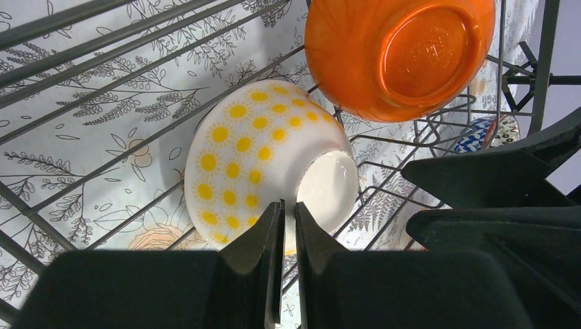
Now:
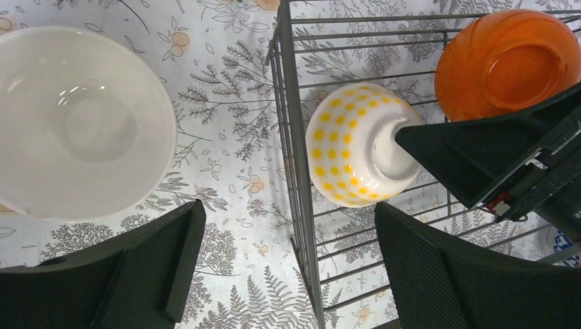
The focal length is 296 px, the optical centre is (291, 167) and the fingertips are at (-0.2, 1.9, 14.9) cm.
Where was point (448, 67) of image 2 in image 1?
[321, 39]
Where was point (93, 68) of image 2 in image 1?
out of view
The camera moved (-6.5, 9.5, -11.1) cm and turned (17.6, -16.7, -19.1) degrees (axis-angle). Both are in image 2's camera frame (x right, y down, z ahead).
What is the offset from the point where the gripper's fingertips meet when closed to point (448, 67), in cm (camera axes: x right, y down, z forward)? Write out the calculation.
Same point in image 1: (321, 39)
Lens distortion: small
Corrected for the turn = (321, 39) rotated by (-17.6, 16.7, 19.1) degrees = (434, 161)
Disparity in y = 161 - 67 = 94 px
Pixels from centre = 161 - 167 = -6 px
Depth = (focal length · move down - pixels from centre · move ahead) / disparity = (296 · 9.5 - (-6) · (-11.1)) / 94 = (2812 - 66.6) / 94 = 2745.4 / 94 = 29.2 cm
Right of the camera ≈ 15.7 cm
Down from the camera ≈ -10.0 cm
From the fingertips = (right, down, depth) - fingertips = (15.7, -10.0, 29.2) - (-0.2, 1.9, 14.9) = (15.9, -11.9, 14.3) cm
Would the fingertips close on that exact spot? no
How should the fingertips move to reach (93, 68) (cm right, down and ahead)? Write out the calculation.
Same point in image 1: out of view, so can't triangulate
Depth ≈ 21.9 cm
Right of the camera ≈ -14.9 cm
Down from the camera ≈ -7.5 cm
From the fingertips = (right, down, depth) - fingertips = (-14.9, -7.5, 21.9) - (-0.2, 1.9, 14.9) = (-14.7, -9.4, 7.0) cm
Would the fingertips close on that exact spot? no
